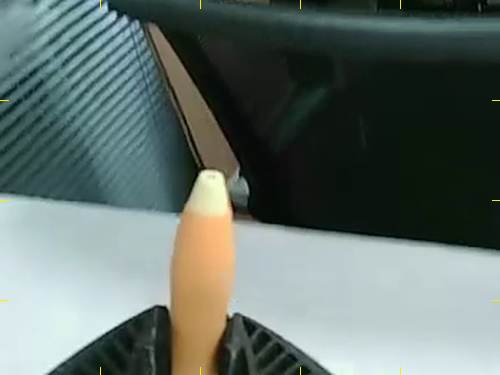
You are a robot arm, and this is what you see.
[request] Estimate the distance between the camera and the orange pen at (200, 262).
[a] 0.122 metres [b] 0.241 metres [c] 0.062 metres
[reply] a
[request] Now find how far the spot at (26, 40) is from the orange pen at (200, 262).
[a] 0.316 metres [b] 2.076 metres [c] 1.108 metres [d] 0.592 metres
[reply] c
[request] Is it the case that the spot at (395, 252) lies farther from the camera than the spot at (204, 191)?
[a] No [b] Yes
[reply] b
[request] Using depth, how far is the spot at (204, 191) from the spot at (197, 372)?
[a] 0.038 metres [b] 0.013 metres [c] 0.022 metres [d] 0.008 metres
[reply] a
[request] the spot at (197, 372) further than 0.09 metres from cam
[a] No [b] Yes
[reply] b
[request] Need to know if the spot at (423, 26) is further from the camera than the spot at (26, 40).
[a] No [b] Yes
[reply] a
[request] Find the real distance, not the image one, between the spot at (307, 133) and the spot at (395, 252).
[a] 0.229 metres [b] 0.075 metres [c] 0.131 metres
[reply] c
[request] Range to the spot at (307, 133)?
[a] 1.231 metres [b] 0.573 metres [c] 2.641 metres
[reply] b
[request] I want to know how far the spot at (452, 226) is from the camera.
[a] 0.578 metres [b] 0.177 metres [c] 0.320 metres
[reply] a
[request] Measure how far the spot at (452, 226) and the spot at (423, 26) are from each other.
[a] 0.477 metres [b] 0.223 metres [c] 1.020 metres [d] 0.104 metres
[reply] b
